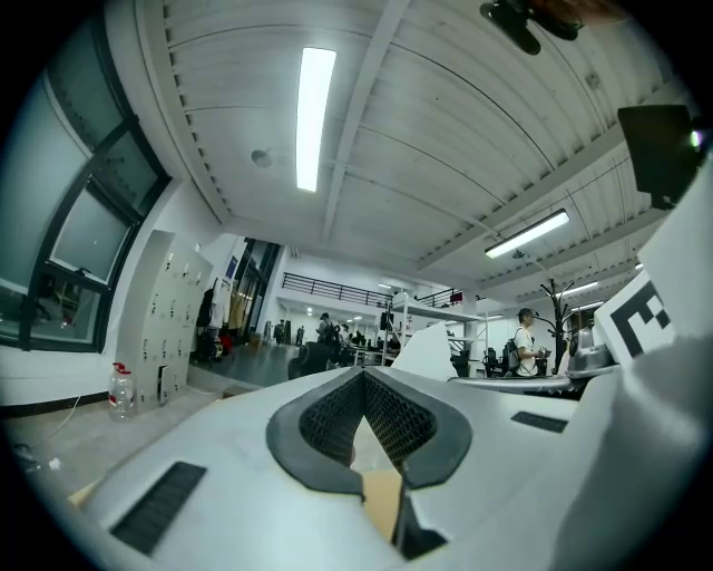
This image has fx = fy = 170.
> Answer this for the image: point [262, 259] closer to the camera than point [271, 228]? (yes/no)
No.
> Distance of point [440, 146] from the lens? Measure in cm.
115
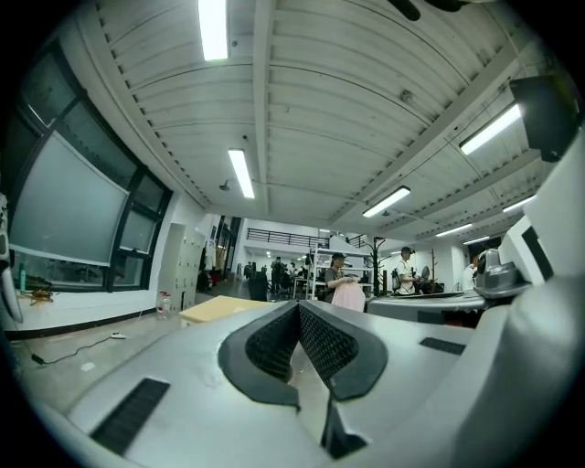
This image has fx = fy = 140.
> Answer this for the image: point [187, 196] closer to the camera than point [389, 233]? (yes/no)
Yes.
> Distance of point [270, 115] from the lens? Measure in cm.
127
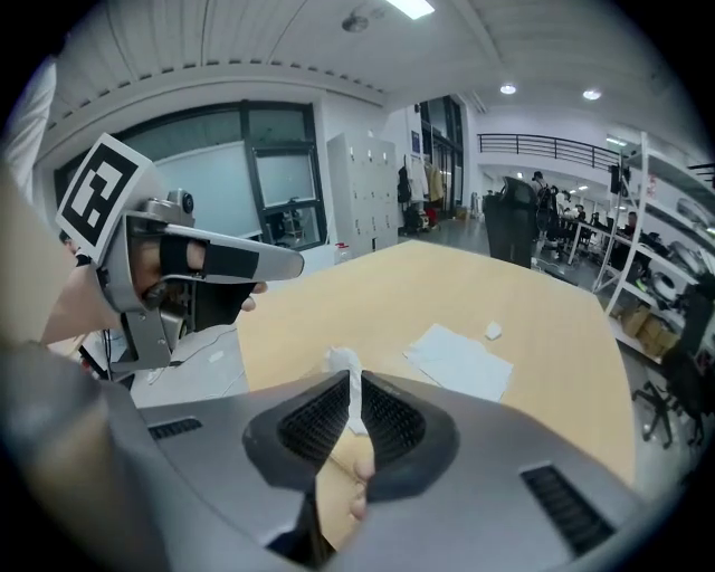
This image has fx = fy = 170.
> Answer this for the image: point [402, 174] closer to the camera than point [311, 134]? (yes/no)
No.
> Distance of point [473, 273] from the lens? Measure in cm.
57
